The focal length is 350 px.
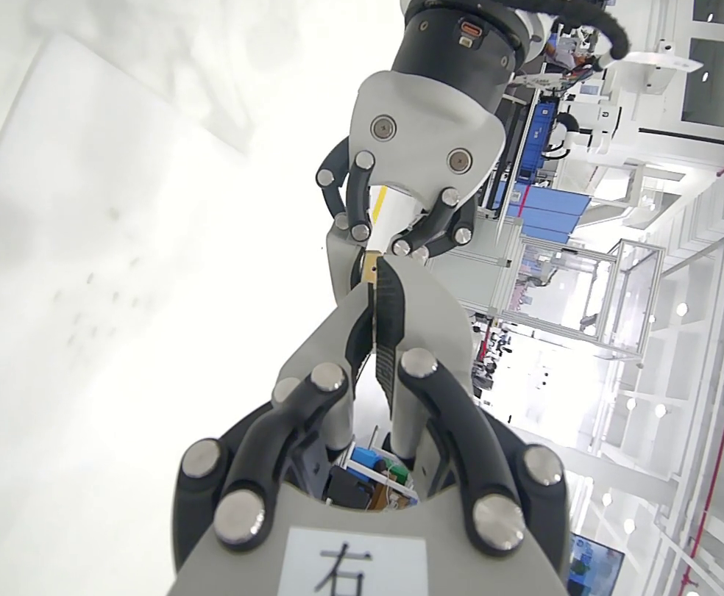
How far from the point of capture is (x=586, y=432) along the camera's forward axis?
6312 mm

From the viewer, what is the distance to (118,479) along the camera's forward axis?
302 millimetres

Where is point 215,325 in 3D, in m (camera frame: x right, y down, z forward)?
(-0.150, 0.029, 0.356)

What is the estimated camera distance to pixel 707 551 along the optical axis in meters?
4.417

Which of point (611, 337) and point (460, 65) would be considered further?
point (611, 337)

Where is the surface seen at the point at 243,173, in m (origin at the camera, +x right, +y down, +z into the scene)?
(-0.115, -0.124, 0.333)

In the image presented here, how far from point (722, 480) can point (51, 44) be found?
7.476 meters

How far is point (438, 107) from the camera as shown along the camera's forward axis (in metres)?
0.165

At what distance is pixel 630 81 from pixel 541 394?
5.624 m

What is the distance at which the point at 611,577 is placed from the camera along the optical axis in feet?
5.051

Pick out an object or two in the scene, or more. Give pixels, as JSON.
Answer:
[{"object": "key", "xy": [371, 270]}]

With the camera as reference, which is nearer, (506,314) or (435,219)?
(435,219)

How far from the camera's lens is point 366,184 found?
18.3 cm

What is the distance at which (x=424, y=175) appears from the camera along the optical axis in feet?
0.587

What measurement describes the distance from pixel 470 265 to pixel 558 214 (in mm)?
4822

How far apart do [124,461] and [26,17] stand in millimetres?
338

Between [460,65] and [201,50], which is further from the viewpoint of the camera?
[201,50]

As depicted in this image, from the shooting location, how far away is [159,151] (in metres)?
0.255
